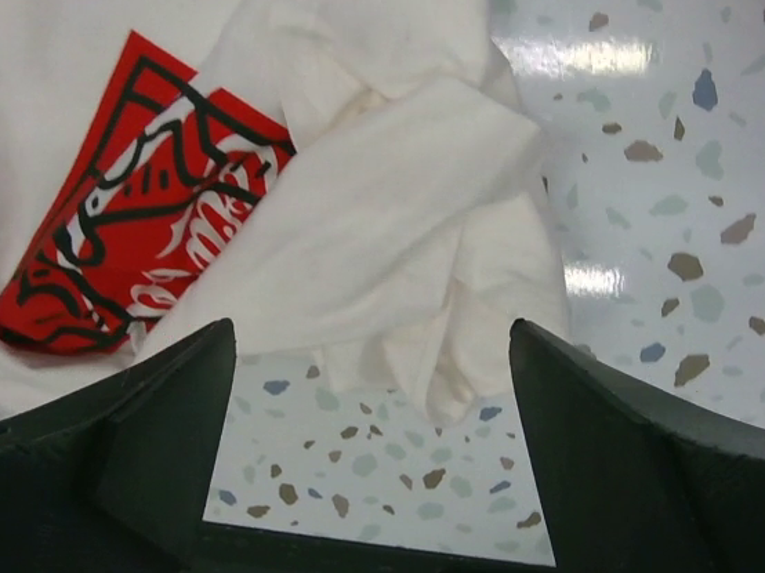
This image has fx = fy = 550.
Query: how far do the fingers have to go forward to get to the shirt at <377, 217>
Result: 11.8 cm in the pointing direction.
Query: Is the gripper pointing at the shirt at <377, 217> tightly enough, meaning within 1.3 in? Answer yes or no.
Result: No
